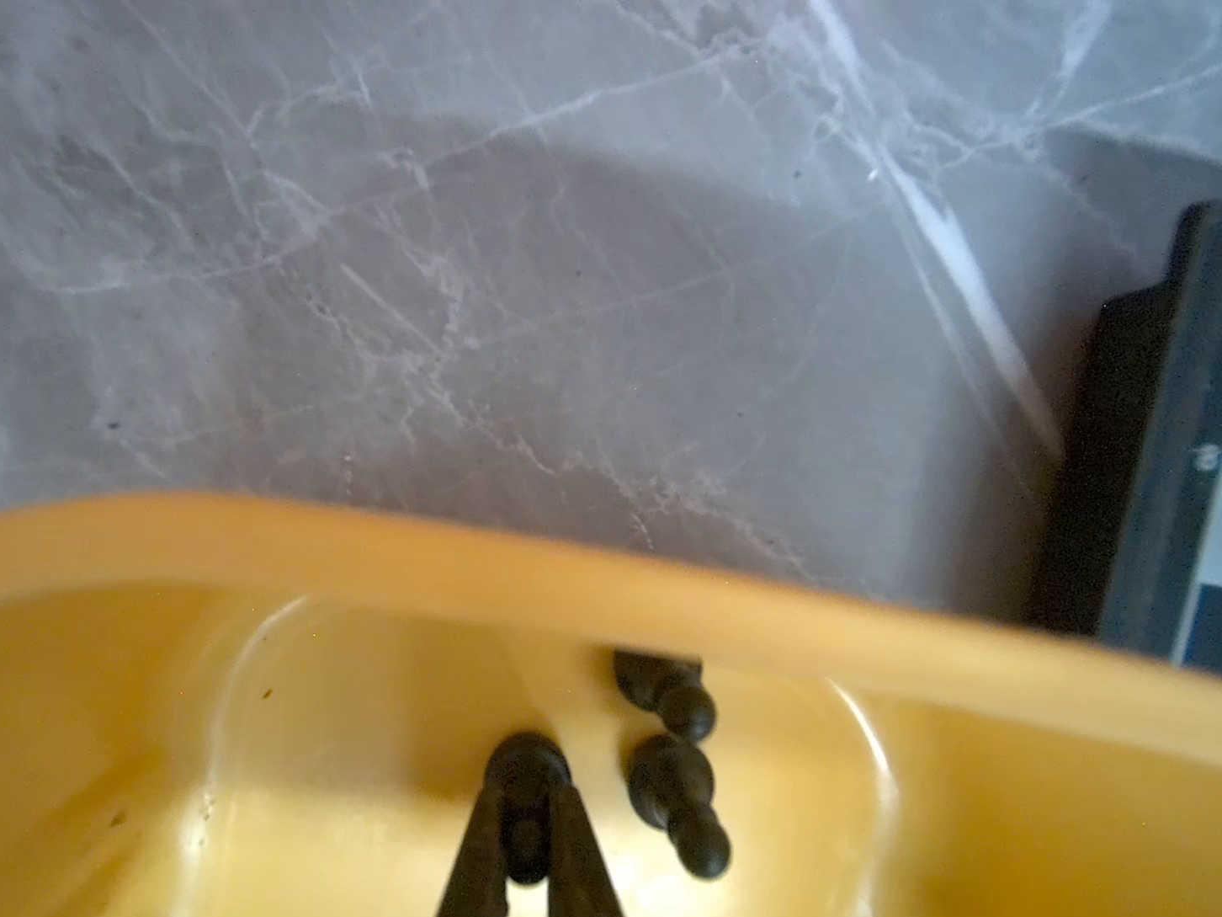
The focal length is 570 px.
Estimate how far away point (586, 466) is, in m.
0.105
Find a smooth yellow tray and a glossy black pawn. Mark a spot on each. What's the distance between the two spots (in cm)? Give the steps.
Smooth yellow tray: at (119, 734), depth: about 8.9 cm
Glossy black pawn: at (669, 776), depth: about 9.9 cm
Gap in the image plane: about 8.9 cm
Depth gap = 9.9 - 8.9 = 1.0 cm
Distance = sqrt(gap in the image plane^2 + depth gap^2) = sqrt(8.9^2 + 1.0^2) = 9.0 cm
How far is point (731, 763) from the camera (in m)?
0.106
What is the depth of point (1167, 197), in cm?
10.3
